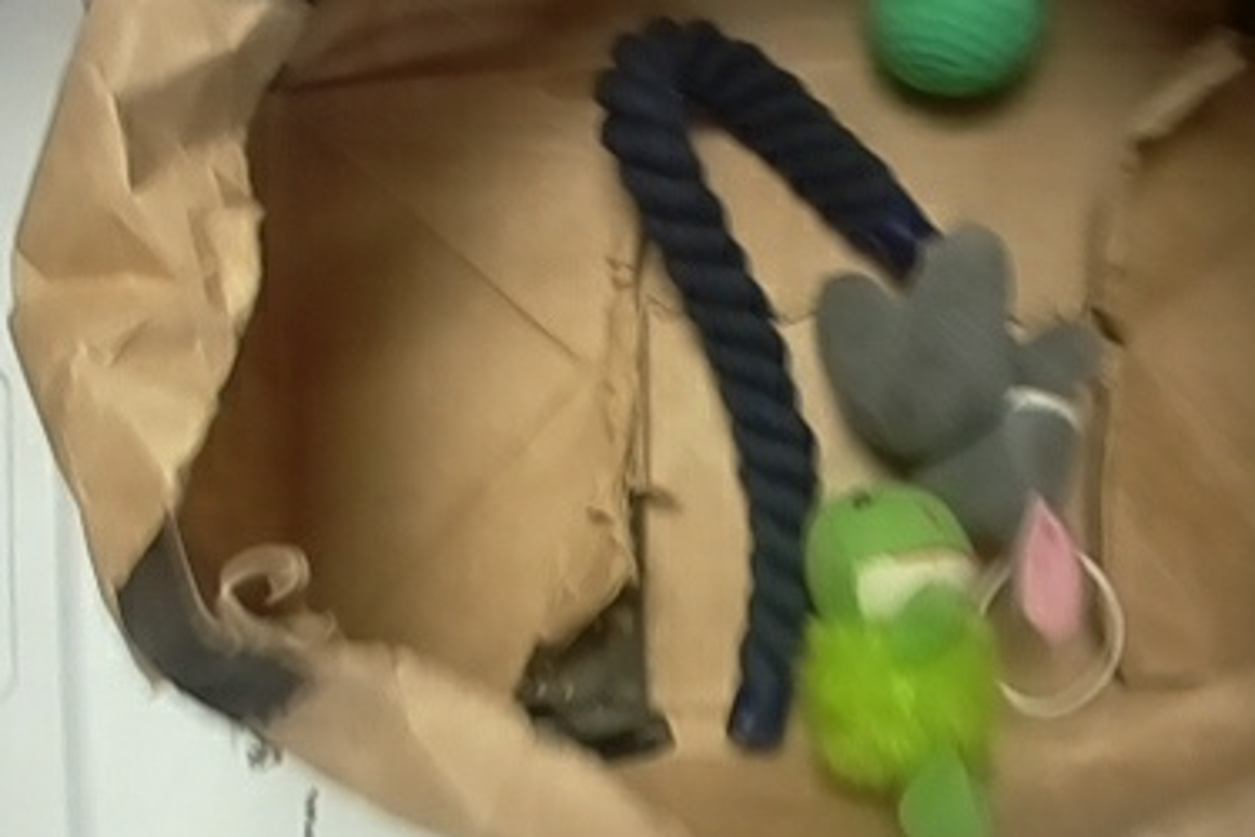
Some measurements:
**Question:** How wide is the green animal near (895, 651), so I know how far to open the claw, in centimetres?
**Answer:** 3.6 cm

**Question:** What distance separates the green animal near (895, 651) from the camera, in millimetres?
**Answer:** 206 mm

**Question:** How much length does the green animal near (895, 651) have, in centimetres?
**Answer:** 6.6 cm

